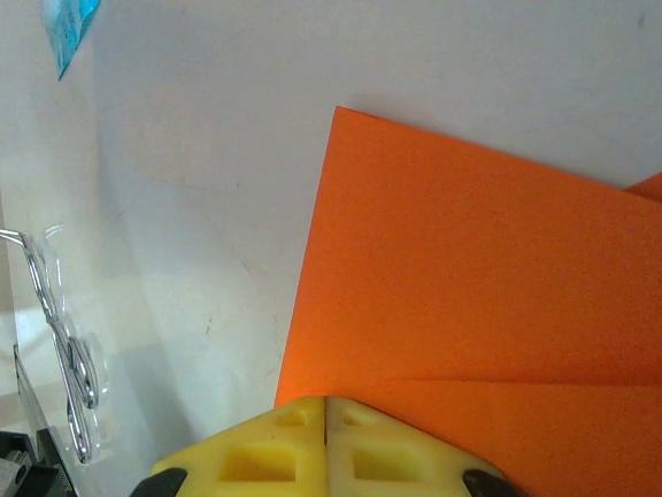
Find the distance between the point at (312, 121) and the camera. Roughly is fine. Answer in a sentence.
The camera sees the point at (312, 121) at a depth of 10 centimeters.

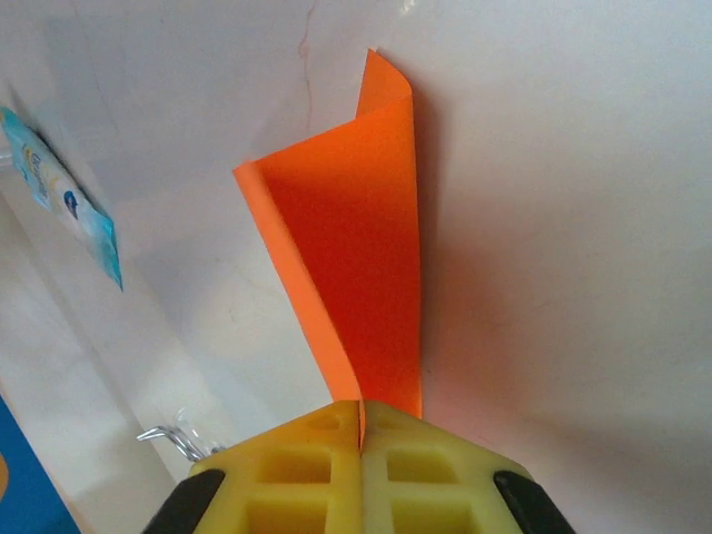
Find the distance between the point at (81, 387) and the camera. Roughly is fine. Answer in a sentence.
The camera sees the point at (81, 387) at a depth of 68 centimeters.

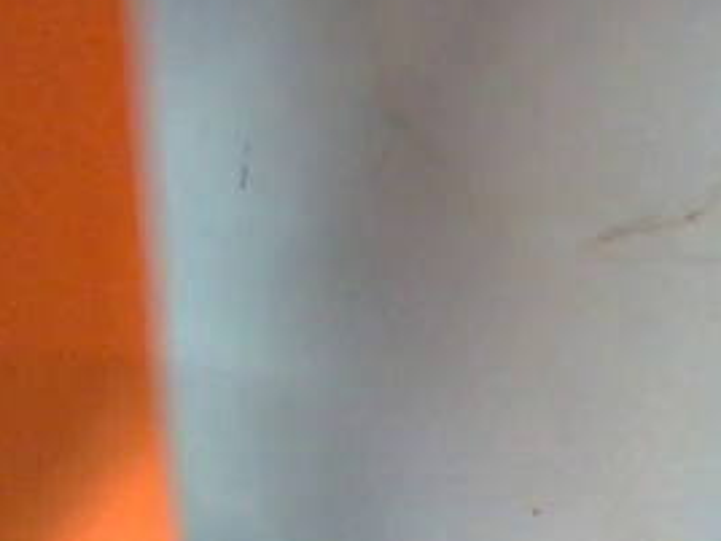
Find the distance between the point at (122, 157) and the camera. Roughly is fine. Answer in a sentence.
The camera sees the point at (122, 157) at a depth of 10 centimeters.

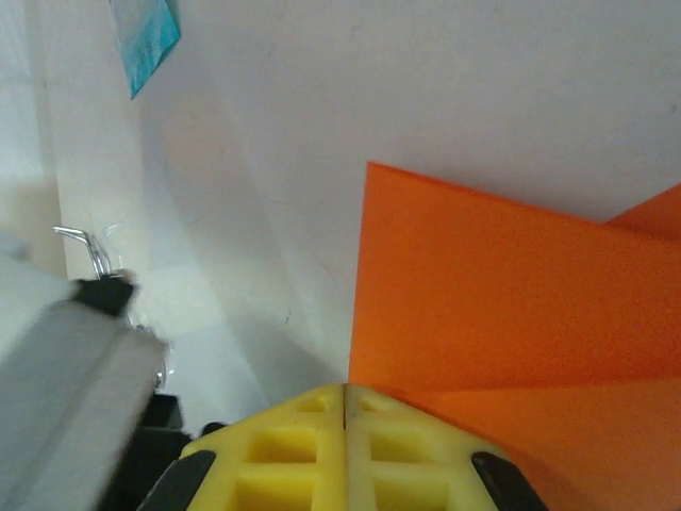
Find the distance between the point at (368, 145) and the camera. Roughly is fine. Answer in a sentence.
The camera sees the point at (368, 145) at a depth of 12 centimeters.

